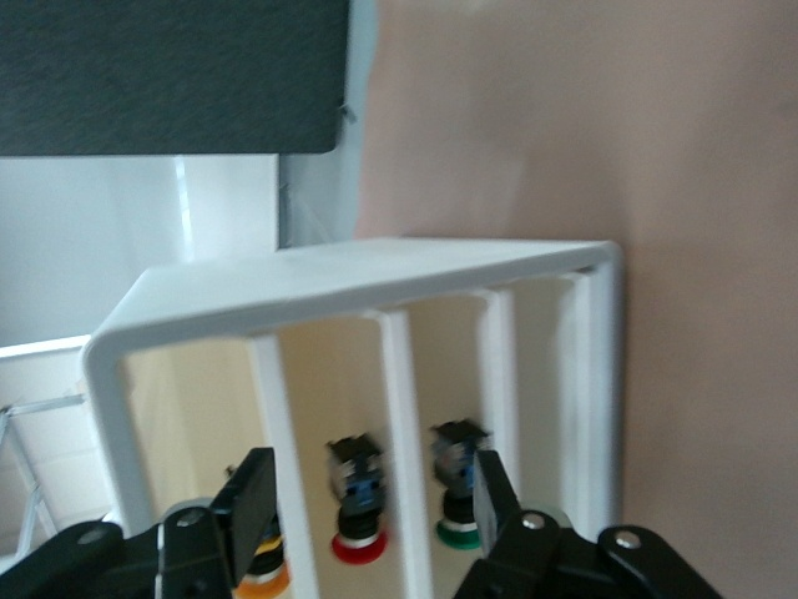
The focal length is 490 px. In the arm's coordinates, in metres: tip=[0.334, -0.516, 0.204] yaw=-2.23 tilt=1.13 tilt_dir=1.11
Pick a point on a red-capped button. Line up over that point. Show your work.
Red-capped button: pixel (354, 544)
Going straight down, the gripper lands at: (740, 370)
Offset right in the image ≈ -0.126 m
Offset up in the image ≈ -0.138 m
Image right, in the arm's axes = (cos(yaw), sin(yaw)) = (cos(-2.23), sin(-2.23)) = (-0.612, -0.790)
Image up, in the arm's axes = (-sin(yaw), cos(yaw)) = (0.790, -0.612)
Move = offset right × image right + offset up × image up = -0.126 × (-0.612, -0.790) + (-0.138) × (0.790, -0.612) = (-0.032, 0.184) m
Goal = tip + move = (0.334, -0.516) + (-0.032, 0.184) = (0.302, -0.332) m
Distance to move = √((-0.032)² + 0.184²) = 0.187 m
Already lined up (within 0.02 m)? 0.187 ≥ 0.02, so no
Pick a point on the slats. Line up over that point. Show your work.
Slats: pixel (400, 412)
Going straight down, the gripper lands at: (740, 370)
Offset right in the image ≈ -0.085 m
Offset up in the image ≈ -0.024 m
Image right, in the arm's axes = (cos(yaw), sin(yaw)) = (cos(-2.23), sin(-2.23)) = (-0.612, -0.790)
Image up, in the arm's axes = (-sin(yaw), cos(yaw)) = (0.790, -0.612)
Move = offset right × image right + offset up × image up = -0.085 × (-0.612, -0.790) + (-0.024) × (0.790, -0.612) = (0.033, 0.082) m
Goal = tip + move = (0.334, -0.516) + (0.033, 0.082) = (0.367, -0.434) m
Distance to move = √(0.033² + 0.082²) = 0.088 m
Already lined up (within 0.02 m)? 0.088 ≥ 0.02, so no
